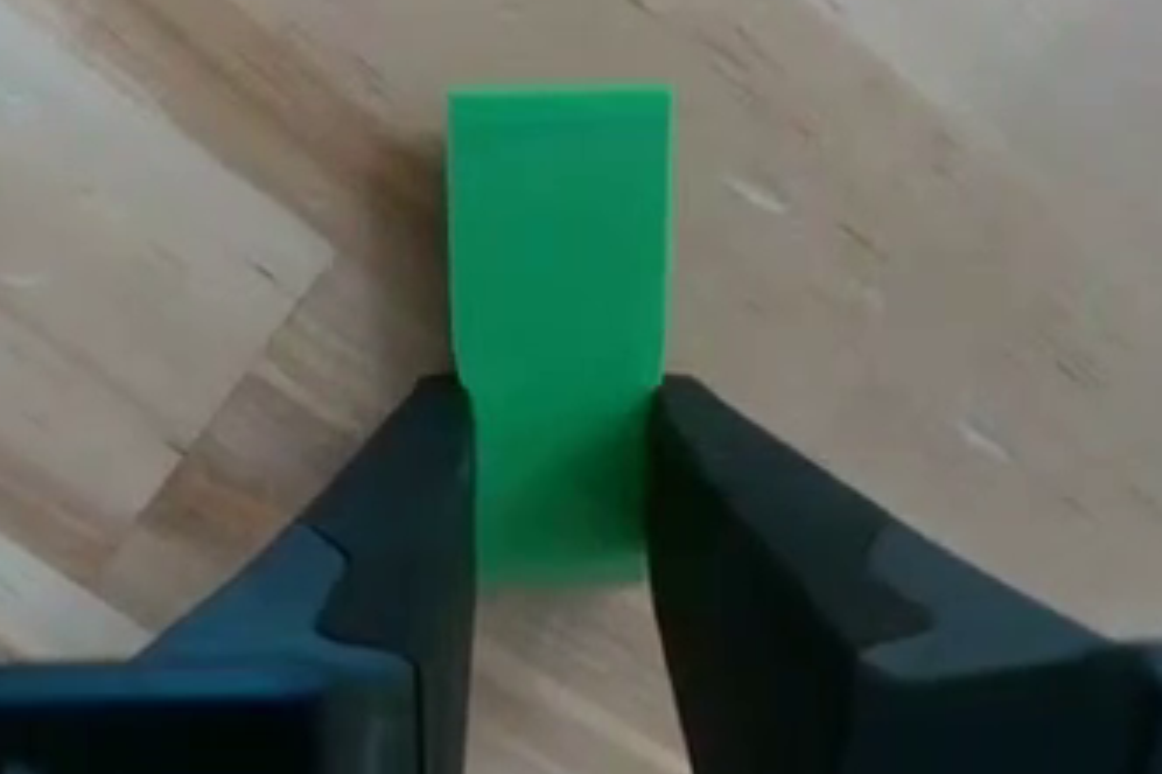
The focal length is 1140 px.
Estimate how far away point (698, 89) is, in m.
0.10
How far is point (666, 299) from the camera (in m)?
0.09
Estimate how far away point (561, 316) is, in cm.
9.2
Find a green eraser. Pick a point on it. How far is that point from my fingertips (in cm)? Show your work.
Where the fingertips would meet: at (575, 427), depth ≈ 10.9 cm
Green eraser: at (554, 285), depth ≈ 9.1 cm
Ahead = object depth − fingertip depth = 9.1 − 10.9 = -1.8 cm
Right of the fingertips ≈ -0.3 cm
Down from the fingertips ≈ -1.4 cm
Distance = √(ahead² + right² + down²) = √((-1.8)² + (-0.3)² + (-1.4)²) = 2.3 cm
